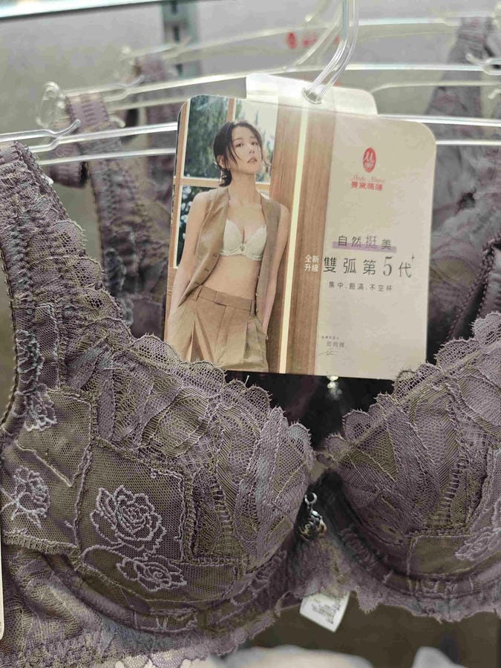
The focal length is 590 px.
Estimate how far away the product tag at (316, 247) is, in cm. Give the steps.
Opposite edges: (298, 80), (298, 375)
True span ≈ 13.5 cm
Apparent span = 375 − 80 = 295 px
Depth = focal length × true span ÷ apparent span = 590 × 13.5 ÷ 295 = 27.0 cm
